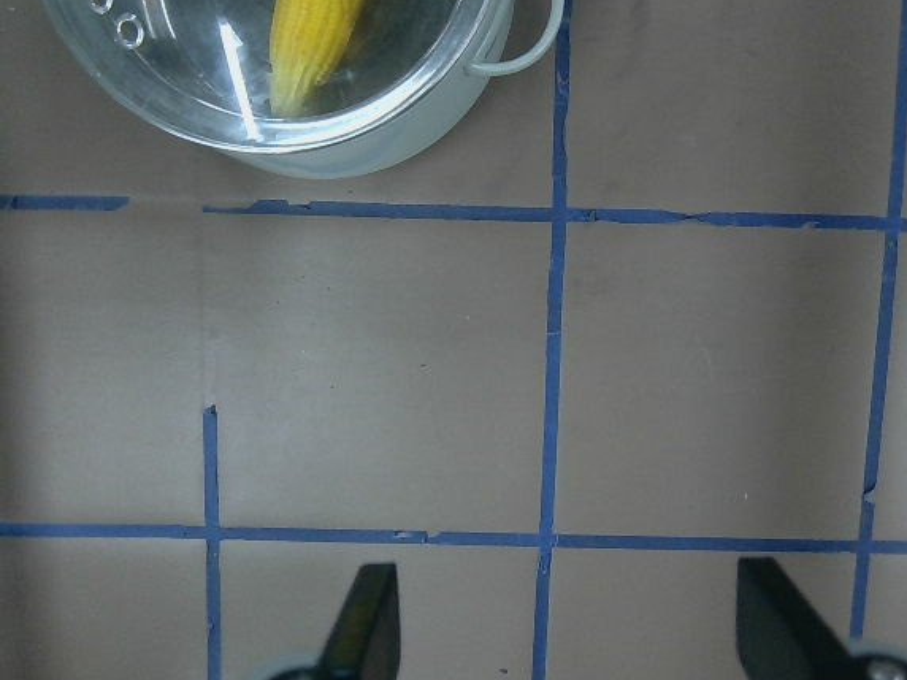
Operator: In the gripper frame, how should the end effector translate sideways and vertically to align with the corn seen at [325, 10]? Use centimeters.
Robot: left by 11.6 cm; up by 21.0 cm
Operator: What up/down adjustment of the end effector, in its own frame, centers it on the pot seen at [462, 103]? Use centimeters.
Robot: up by 16.5 cm
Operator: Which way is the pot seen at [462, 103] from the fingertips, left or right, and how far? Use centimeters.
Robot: left by 4.2 cm
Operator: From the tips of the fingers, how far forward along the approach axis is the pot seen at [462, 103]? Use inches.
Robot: 11.7 in
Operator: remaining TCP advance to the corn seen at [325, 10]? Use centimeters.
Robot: 27.0 cm
